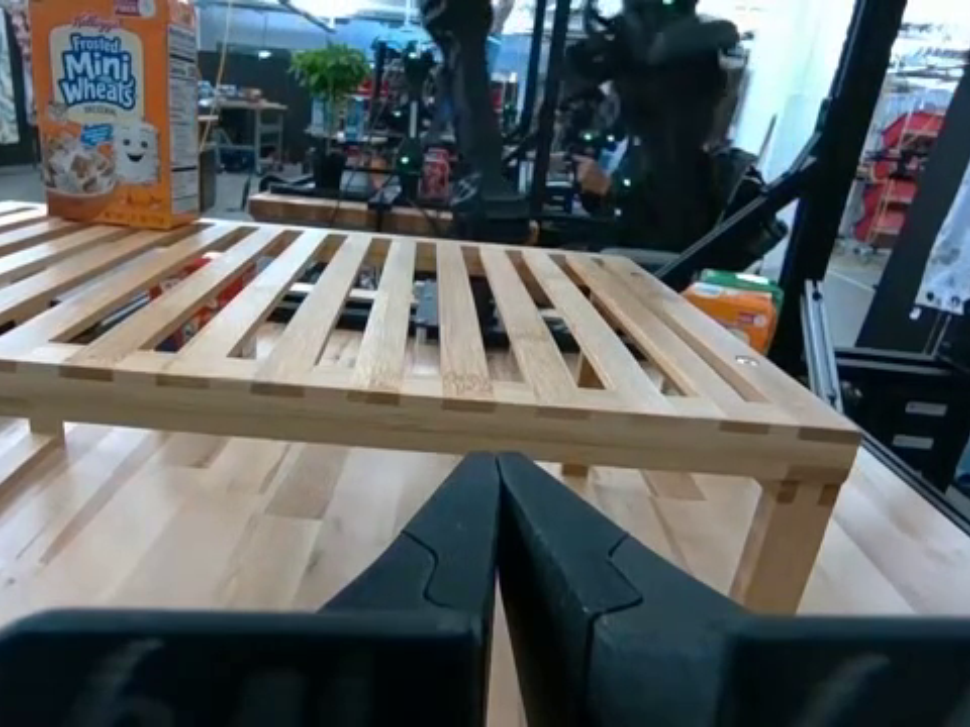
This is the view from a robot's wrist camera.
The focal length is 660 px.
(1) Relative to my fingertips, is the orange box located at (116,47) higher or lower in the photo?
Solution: Higher.
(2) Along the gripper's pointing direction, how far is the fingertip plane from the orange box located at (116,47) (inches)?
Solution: 8.8
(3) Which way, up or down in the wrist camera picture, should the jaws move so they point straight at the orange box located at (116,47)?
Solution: up
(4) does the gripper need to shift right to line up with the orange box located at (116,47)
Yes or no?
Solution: No.
